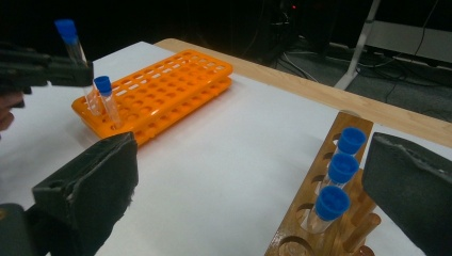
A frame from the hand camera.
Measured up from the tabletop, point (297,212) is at 8.2cm.
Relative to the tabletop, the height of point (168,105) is 4.6cm.
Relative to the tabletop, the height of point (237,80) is 0.0cm.
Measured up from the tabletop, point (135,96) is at 4.8cm.
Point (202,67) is 4.6cm above the tabletop.
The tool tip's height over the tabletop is 16.4cm.
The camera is 24.5cm above the tabletop.
